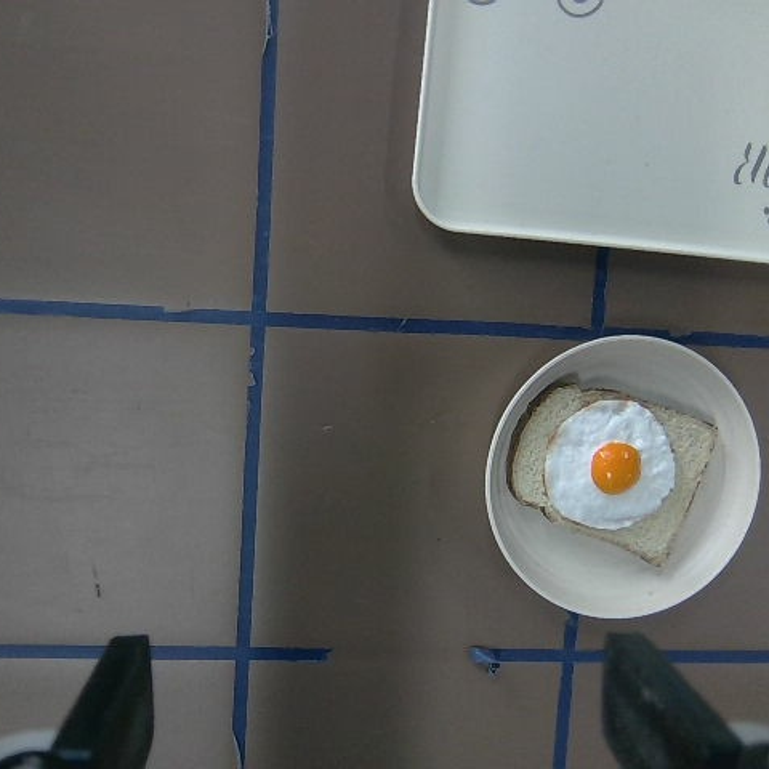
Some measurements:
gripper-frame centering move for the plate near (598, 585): right by 19.3 cm, down by 12.5 cm
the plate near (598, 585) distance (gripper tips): 43.1 cm
